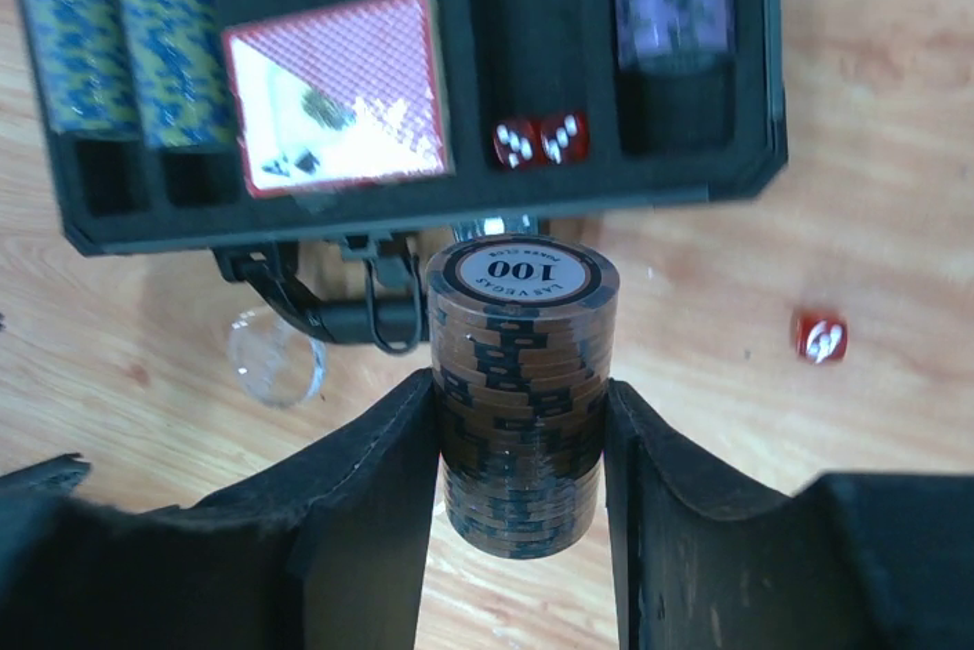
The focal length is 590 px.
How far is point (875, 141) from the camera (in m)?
0.237
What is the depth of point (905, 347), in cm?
24.6
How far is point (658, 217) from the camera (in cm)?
26.4
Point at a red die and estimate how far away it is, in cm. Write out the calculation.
Location: (821, 329)
Edge pixels: (820, 312), (820, 363)
Apparent size = 363 - 312 = 51 px
Physical size ~ 2.1 cm
Distance = focal length * physical size / apparent size = 590 * 2.1 / 51 = 24.3 cm
